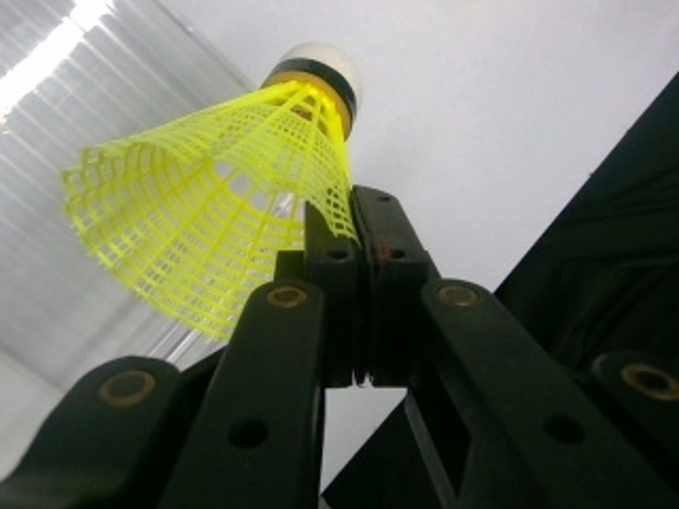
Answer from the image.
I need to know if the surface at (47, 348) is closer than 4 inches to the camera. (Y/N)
N
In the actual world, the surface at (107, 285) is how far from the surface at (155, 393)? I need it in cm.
18.0 centimetres
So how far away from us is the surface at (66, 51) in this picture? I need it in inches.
8.3 inches
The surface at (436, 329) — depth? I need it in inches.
2.9 inches
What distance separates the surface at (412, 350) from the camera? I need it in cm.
8.9 centimetres
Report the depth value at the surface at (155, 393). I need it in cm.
6.0 centimetres
